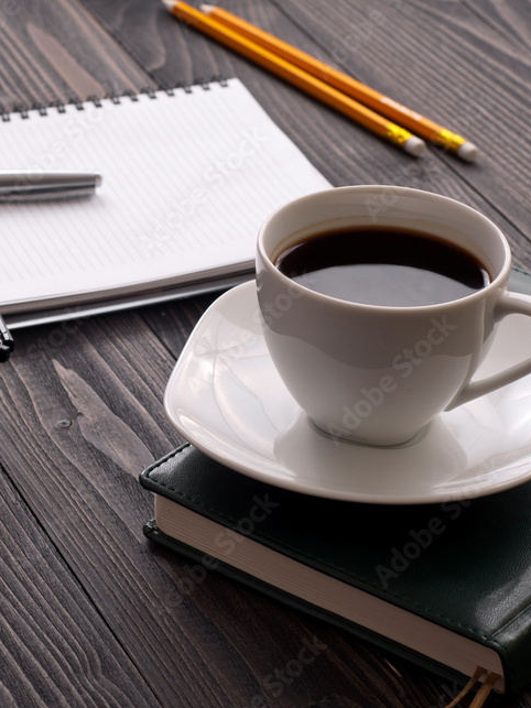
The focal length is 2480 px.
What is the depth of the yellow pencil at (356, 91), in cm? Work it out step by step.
Opposite edges: (200, 3), (477, 158)
Actual size across the view ~ 13.5 cm
Size in the image = sqrt((477 - 200)**2 + (158 - 3)**2) = 317 px
Depth = focal length * actual size / size in the image = 2480 * 13.5 / 317 = 105.6 cm
